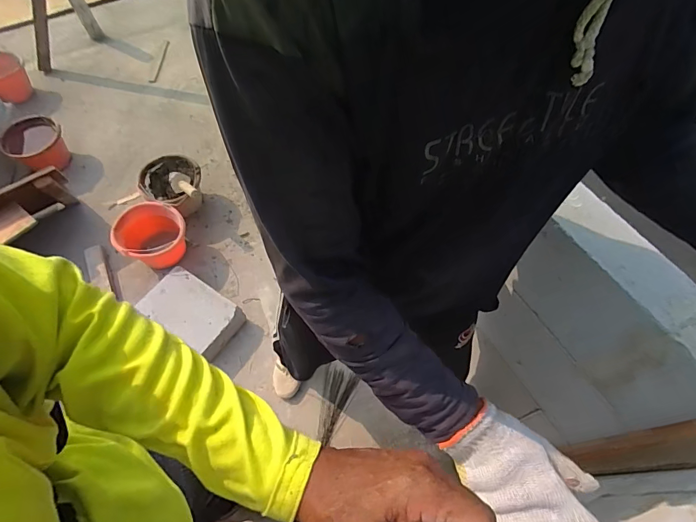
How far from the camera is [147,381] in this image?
10.60 inches

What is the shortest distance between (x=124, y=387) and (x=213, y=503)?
1.677ft

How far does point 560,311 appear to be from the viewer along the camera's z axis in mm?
707

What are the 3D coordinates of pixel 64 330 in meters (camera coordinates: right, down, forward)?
(-0.189, 0.046, 0.261)

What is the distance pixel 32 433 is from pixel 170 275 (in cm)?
124.3

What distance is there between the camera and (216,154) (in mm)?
1916

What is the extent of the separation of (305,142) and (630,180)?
35.3 centimetres

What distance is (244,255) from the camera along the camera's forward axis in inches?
62.77

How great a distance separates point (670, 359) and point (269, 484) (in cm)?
55.7

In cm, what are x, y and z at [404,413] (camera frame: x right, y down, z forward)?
(5.7, 15.4, 39.6)

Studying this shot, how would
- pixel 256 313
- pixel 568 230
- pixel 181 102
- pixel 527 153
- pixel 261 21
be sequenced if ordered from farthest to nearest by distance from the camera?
1. pixel 181 102
2. pixel 256 313
3. pixel 568 230
4. pixel 527 153
5. pixel 261 21

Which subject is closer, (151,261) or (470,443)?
(470,443)

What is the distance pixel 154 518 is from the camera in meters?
0.405

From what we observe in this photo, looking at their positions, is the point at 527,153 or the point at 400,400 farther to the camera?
the point at 400,400

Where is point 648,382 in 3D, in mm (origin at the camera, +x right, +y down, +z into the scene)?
(454, 184, 593)

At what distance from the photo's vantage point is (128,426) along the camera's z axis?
10.81 inches

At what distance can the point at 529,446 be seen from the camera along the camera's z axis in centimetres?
38.6

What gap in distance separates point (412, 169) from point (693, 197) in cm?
29.0

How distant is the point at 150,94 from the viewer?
2381 mm

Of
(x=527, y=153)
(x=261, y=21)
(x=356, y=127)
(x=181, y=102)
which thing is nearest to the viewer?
(x=261, y=21)

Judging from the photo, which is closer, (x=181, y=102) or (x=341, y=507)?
(x=341, y=507)

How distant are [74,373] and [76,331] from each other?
1.07 inches

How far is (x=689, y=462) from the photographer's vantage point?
1.610ft
